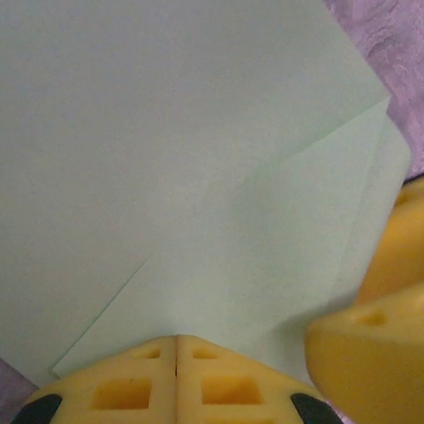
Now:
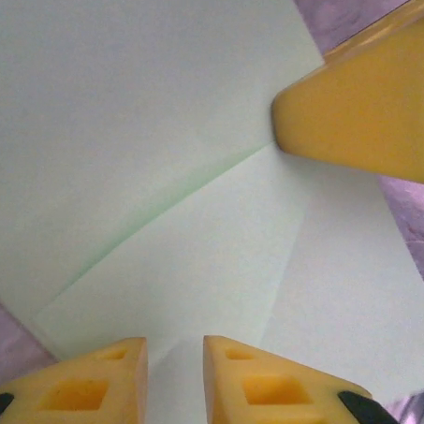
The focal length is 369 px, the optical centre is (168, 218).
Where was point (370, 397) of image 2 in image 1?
on the gripper
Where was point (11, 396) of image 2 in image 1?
on the gripper
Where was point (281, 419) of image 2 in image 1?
on the gripper
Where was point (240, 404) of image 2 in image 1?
on the gripper
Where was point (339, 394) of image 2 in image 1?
on the gripper
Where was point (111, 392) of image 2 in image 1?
on the gripper
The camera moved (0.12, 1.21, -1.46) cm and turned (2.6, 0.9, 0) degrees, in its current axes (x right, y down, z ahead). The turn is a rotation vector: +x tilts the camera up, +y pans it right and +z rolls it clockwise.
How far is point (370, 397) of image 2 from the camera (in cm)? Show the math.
Match in image 1: it moves with the camera, so can't triangulate
Depth by eye ≈ 6.2 cm
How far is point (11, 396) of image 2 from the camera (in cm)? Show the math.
Match in image 1: it moves with the camera, so can't triangulate
Depth by eye ≈ 6.3 cm
